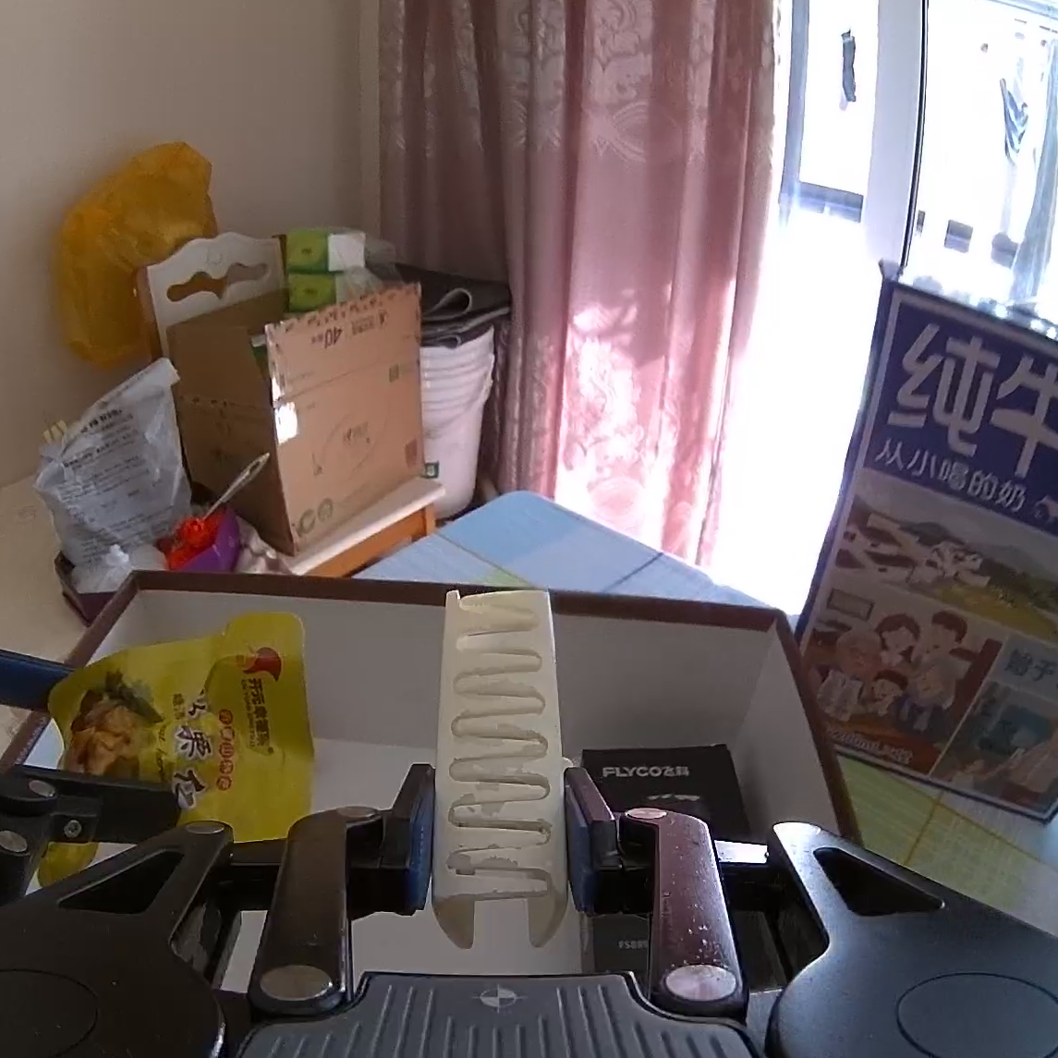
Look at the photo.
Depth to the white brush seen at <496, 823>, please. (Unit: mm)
About 120 mm.
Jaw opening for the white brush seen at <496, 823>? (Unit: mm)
About 24 mm, judging by the image.
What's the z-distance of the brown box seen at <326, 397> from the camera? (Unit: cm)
About 108.1 cm.
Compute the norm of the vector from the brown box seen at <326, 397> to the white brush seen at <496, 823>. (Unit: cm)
I get 108.0 cm.
